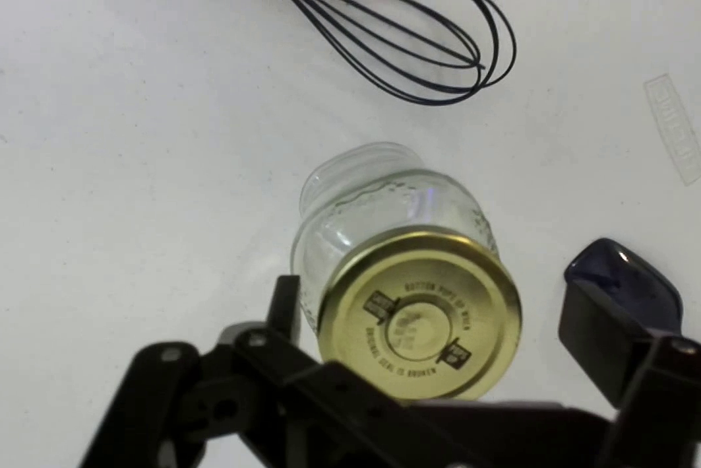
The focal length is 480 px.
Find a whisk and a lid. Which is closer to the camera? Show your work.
Whisk: at (350, 24), depth ≈ 28.7 cm
Lid: at (421, 311), depth ≈ 15.6 cm
Comparison: 15.6 < 28.7
Closer: lid
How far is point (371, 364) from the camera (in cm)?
16.3
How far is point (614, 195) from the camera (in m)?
0.323
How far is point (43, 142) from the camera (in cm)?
30.7
